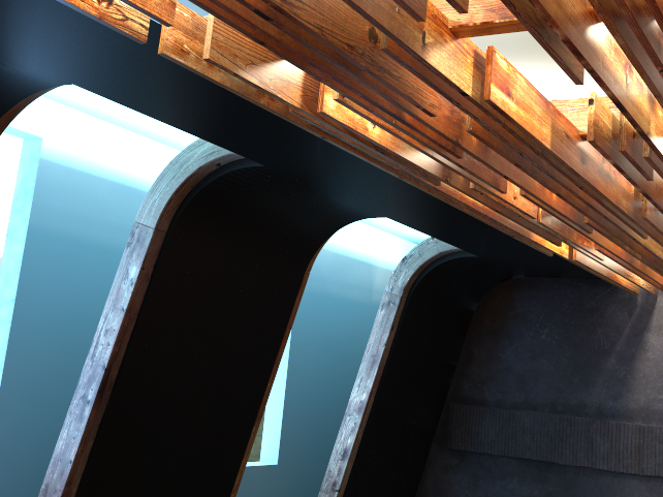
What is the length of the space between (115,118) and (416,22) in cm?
413

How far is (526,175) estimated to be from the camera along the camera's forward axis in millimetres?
4552

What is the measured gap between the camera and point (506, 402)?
9.23 m

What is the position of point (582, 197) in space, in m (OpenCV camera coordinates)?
(1.31, -0.27, 4.71)

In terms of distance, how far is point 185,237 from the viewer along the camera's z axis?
556 cm

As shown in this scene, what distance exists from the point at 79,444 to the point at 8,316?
44.1 inches

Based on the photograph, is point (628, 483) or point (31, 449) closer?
point (31, 449)

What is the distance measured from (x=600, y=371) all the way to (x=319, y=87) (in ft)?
20.0

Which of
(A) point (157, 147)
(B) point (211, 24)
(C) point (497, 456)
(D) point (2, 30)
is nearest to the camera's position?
(B) point (211, 24)

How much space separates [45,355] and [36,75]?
9.40 ft

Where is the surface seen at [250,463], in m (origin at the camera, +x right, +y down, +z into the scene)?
(-0.74, 1.95, 8.49)

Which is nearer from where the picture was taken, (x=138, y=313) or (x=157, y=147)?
(x=138, y=313)

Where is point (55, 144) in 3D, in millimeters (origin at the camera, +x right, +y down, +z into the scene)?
(-1907, -722, 6213)

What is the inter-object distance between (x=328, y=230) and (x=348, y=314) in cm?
325

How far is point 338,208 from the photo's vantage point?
6.23 m

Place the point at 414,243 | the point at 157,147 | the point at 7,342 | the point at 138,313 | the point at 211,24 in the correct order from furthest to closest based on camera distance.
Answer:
the point at 414,243 → the point at 157,147 → the point at 7,342 → the point at 138,313 → the point at 211,24

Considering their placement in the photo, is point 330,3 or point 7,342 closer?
point 330,3

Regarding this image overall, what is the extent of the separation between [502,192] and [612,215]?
36.8 inches

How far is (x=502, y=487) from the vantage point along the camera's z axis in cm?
912

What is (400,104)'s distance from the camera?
333 cm

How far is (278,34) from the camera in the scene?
9.09 ft

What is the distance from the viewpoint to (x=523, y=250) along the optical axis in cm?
738

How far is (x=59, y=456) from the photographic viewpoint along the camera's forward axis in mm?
5434
